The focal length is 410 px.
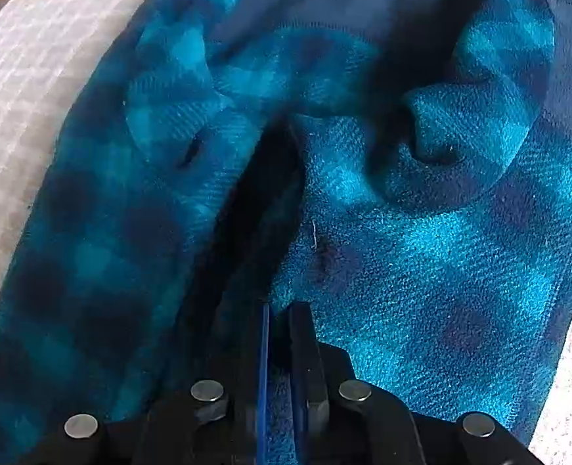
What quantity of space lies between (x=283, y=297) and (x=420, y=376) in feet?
0.17

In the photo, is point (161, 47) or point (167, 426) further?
point (161, 47)

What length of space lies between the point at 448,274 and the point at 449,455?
7.8 centimetres

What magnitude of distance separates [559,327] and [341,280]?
9.5cm

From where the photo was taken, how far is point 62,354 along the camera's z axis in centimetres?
16.6

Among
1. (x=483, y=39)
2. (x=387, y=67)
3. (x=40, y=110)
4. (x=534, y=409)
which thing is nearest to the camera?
(x=534, y=409)

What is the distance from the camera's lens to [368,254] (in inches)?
5.35

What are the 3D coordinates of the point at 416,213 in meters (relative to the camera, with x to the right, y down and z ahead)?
(0.046, -0.006, 0.139)

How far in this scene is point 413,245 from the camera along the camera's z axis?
0.14 meters

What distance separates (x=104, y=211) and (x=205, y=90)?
75 mm

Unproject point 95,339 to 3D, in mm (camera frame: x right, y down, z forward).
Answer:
(-86, 50, 165)

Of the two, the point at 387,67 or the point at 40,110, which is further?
the point at 40,110

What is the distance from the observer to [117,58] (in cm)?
20.8

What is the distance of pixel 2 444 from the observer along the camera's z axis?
15.2 cm

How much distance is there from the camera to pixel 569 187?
0.463 feet

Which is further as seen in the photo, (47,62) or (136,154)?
(47,62)

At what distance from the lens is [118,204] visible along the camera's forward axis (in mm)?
178

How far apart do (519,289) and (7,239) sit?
30.3 centimetres

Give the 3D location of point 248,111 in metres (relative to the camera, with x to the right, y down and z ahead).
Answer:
(-0.018, -0.060, 0.193)

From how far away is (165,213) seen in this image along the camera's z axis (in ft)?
0.57

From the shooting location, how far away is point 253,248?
0.16 metres

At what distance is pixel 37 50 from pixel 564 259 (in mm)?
446

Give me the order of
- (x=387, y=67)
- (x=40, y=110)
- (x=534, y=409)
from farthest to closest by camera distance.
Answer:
1. (x=40, y=110)
2. (x=387, y=67)
3. (x=534, y=409)
